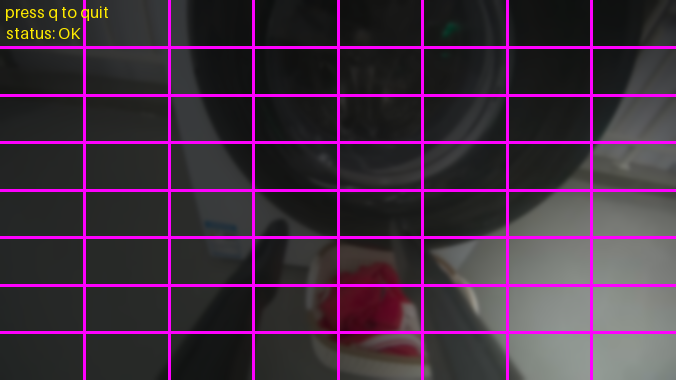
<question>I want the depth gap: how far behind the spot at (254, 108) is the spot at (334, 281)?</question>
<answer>15.6 cm</answer>
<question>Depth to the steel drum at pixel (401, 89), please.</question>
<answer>41.1 cm</answer>
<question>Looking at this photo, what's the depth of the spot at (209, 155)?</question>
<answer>46.8 cm</answer>
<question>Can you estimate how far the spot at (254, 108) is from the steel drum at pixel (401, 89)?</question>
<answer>23.4 cm</answer>
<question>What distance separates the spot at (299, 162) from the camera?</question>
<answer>43.5 cm</answer>
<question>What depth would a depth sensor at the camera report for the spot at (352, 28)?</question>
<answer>36.6 cm</answer>
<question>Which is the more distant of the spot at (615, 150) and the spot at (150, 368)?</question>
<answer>the spot at (615, 150)</answer>
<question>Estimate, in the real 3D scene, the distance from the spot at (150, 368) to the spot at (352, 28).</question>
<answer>68.1 cm</answer>
